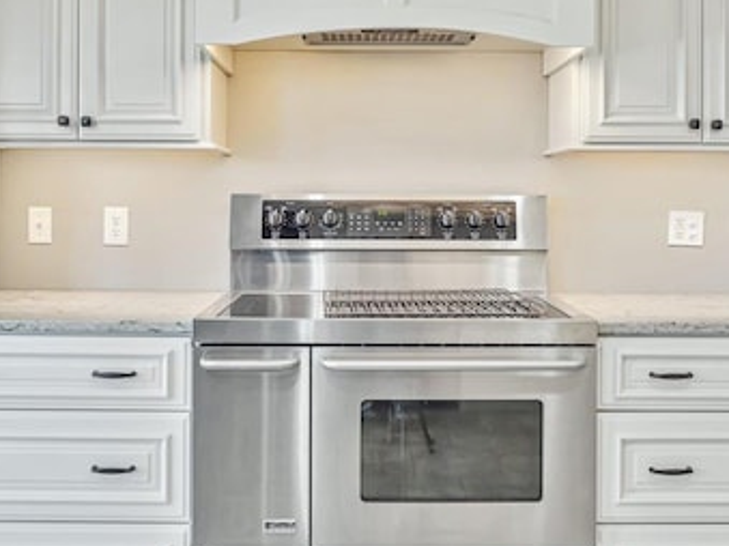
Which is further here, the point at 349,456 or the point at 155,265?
the point at 155,265

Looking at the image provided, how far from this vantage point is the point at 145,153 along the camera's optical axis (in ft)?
9.34

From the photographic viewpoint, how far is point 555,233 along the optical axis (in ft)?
9.42

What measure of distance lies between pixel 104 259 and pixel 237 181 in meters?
0.51

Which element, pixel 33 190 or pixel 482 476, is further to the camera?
pixel 33 190

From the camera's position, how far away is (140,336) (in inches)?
88.9

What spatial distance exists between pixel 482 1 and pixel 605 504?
1.36 meters

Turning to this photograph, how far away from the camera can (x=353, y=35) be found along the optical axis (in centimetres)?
258

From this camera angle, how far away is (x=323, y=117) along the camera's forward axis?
2834 millimetres

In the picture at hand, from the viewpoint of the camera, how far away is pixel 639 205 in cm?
286

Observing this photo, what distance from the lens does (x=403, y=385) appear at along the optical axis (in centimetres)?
223

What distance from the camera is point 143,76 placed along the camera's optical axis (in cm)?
249

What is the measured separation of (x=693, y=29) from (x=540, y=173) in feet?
2.14

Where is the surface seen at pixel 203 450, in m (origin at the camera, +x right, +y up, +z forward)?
(-0.40, -0.44, 2.25)

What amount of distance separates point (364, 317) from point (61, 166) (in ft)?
4.10

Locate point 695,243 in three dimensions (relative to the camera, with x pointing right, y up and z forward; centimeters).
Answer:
(109, 10, 287)

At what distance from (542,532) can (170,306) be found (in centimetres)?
116

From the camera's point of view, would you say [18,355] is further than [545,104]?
No

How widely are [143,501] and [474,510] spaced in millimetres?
839

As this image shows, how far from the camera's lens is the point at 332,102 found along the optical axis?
9.29ft

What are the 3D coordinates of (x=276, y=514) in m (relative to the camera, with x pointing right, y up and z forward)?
(-0.22, -0.60, 2.26)
